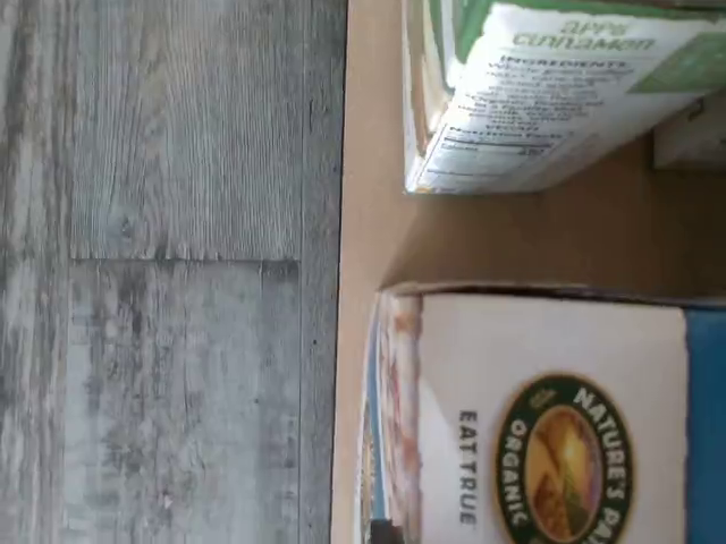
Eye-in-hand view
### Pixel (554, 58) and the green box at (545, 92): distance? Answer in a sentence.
The vector from pixel (554, 58) to the green box at (545, 92) has a length of 2.2 centimetres.

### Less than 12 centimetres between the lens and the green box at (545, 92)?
no

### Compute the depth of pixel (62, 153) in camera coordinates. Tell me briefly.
The picture puts pixel (62, 153) at a depth of 39.8 centimetres.

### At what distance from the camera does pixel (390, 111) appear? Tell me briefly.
Pixel (390, 111) lies at roughly 31.4 centimetres from the camera.

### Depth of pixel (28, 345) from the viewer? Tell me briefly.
Pixel (28, 345) appears at a camera distance of 39.4 centimetres.

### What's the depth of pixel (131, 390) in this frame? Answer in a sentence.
The estimated depth of pixel (131, 390) from the camera is 39.1 centimetres.

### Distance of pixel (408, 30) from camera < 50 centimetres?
yes

